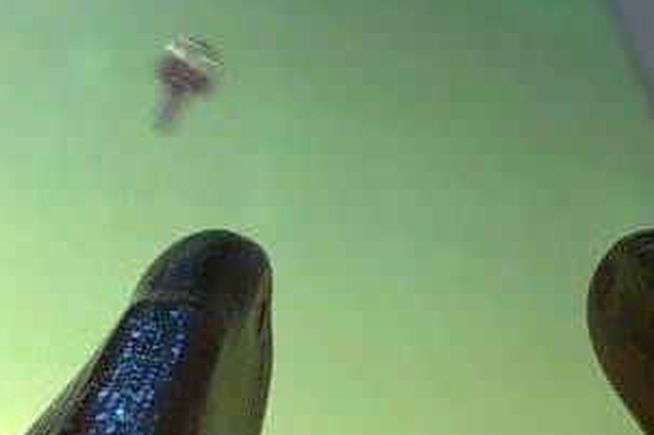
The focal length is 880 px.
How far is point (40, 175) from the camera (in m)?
0.355
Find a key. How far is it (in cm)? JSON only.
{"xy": [181, 79], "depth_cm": 41.7}
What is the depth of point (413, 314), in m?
0.365
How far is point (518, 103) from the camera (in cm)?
49.1
